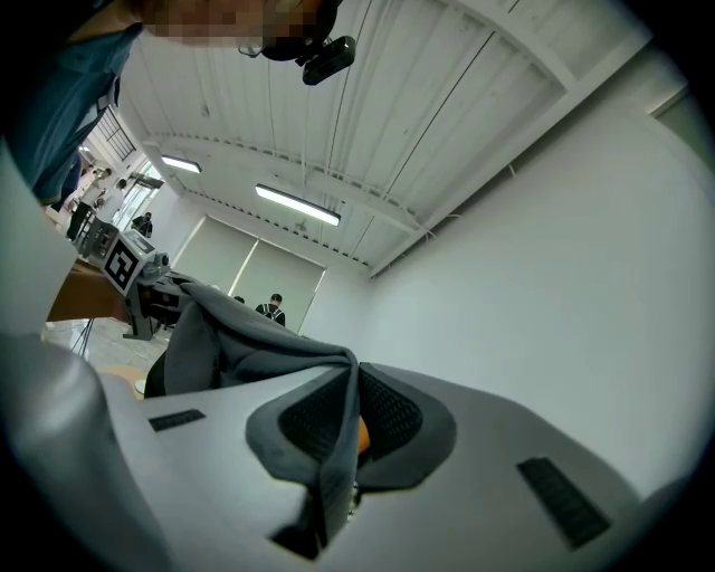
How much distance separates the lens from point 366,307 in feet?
10.67

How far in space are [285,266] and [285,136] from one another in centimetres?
242.4

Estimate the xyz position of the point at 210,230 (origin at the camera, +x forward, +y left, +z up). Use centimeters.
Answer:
(303.6, 339.2, 122.3)

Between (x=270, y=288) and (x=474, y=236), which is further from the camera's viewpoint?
(x=270, y=288)

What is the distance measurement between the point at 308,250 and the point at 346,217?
136.3cm

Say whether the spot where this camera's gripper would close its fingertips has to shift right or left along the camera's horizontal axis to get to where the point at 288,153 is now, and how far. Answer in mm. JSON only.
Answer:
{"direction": "left", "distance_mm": 768}

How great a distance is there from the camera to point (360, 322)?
10.502 ft

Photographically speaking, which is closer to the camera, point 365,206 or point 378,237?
point 365,206

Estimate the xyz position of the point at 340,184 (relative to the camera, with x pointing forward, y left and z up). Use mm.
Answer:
(1700, 207, 1094)

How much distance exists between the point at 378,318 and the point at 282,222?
2.57m

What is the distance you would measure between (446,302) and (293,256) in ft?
10.14

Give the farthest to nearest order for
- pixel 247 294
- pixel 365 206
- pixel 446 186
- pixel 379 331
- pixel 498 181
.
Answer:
pixel 247 294, pixel 379 331, pixel 365 206, pixel 446 186, pixel 498 181

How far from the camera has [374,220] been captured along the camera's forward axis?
2.18 meters

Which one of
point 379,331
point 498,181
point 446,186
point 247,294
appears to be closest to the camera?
point 498,181

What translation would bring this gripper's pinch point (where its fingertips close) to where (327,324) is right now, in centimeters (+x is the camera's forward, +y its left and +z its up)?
(299.6, 57.7, -70.9)

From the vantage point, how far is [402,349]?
4.924ft

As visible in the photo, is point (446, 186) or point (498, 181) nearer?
point (498, 181)

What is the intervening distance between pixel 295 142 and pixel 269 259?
2.45m

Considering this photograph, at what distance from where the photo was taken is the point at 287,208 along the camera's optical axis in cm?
253.5

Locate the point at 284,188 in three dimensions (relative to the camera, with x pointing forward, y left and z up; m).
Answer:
(2.084, 1.051, 1.353)

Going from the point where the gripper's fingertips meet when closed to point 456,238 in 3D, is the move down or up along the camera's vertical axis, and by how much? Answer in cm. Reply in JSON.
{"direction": "up", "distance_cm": 44.8}

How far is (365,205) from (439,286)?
1131mm

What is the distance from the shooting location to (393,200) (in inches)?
68.41

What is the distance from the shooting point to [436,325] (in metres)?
1.20

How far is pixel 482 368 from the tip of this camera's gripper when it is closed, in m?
0.93

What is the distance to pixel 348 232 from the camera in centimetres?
266.8

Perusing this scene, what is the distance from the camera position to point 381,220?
2125mm
